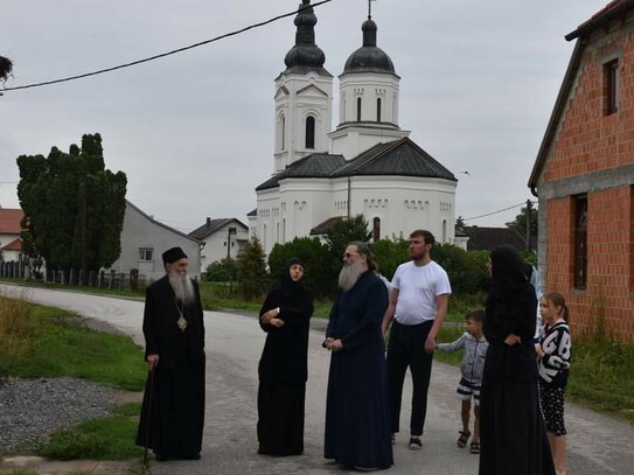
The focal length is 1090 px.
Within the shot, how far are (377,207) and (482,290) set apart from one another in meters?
23.7

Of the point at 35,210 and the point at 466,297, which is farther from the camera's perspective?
the point at 35,210

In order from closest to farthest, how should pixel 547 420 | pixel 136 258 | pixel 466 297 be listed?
pixel 547 420
pixel 466 297
pixel 136 258

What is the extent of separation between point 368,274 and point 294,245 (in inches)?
1593

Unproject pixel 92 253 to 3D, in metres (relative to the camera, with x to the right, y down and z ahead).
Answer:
(-12.55, 0.92, 61.15)

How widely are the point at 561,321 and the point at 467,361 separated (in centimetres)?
170

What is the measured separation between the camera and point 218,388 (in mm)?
14621

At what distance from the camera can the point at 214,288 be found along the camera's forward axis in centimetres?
5514

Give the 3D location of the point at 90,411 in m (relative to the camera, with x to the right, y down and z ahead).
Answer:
(-2.47, 1.90, 11.93)

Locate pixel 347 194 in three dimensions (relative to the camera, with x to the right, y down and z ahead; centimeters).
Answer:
(213, -303, 7635)

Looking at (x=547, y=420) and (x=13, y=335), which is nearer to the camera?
(x=547, y=420)

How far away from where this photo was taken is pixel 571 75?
20600 mm

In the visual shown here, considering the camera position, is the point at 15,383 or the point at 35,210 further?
the point at 35,210

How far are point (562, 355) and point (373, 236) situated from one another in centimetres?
6250

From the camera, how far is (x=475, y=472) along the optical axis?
8790mm

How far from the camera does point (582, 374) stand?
1579 cm

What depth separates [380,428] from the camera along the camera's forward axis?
360 inches

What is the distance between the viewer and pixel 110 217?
61.1m

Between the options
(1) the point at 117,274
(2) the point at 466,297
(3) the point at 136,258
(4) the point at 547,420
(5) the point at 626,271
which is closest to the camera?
(4) the point at 547,420

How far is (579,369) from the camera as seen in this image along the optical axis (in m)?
16.1

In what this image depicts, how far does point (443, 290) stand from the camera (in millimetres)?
10198

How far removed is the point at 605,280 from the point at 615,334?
1038mm

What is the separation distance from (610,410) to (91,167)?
5293 cm
